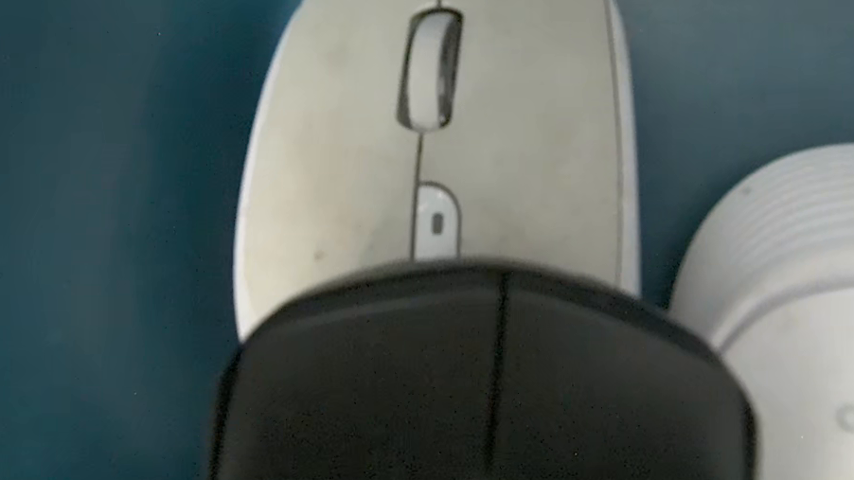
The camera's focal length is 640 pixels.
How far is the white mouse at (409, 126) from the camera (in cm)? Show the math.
True span: about 5.5 cm
Edges: (249, 144), (632, 103)
Apparent span = sqrt((632 - 249)^2 + (144 - 103)^2) = 385 px
Distance = focal length * true span / apparent span = 640 * 5.5 / 385 = 9.1 cm
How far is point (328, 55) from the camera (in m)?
0.092
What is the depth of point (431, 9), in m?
0.091
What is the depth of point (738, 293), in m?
0.089
